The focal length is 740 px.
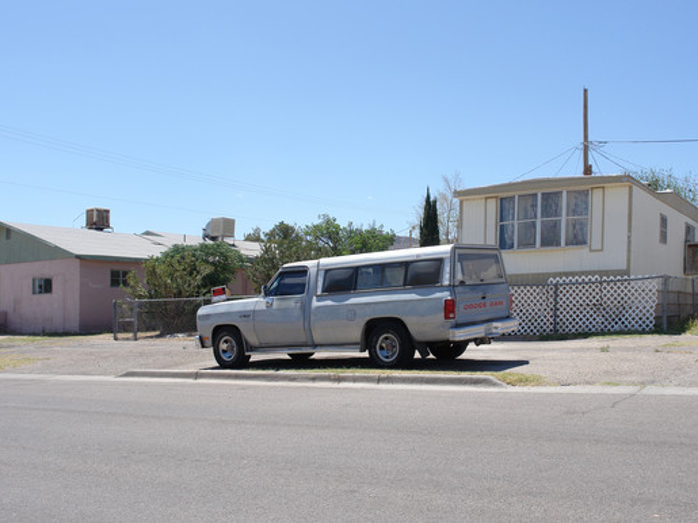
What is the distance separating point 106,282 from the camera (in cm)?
2830

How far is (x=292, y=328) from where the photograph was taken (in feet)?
42.9

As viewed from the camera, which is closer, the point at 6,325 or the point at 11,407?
the point at 11,407

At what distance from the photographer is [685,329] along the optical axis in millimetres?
16494

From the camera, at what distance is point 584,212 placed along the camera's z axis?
19116mm

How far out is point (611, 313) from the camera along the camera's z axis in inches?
684

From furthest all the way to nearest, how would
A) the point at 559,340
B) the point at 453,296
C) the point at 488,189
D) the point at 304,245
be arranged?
the point at 304,245 → the point at 488,189 → the point at 559,340 → the point at 453,296

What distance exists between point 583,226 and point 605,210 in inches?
27.5

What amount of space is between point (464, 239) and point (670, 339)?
23.1ft

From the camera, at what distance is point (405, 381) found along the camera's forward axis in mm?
11122

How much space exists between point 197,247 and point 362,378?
15.8 meters

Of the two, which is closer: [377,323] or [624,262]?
[377,323]

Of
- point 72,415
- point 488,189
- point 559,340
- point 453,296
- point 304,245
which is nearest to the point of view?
point 72,415

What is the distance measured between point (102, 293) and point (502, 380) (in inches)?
829

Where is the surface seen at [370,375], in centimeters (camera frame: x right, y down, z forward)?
(33, 176, 1140)

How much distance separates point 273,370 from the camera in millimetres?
13092

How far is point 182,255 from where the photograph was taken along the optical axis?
82.2ft

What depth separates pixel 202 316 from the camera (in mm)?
14174

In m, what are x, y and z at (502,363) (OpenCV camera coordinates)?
(2.60, 1.74, 12.61)

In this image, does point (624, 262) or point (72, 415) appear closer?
point (72, 415)

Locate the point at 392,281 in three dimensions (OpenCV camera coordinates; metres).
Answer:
(0.72, 0.32, 12.25)

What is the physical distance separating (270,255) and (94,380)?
11.8 metres

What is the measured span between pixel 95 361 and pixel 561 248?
11912mm
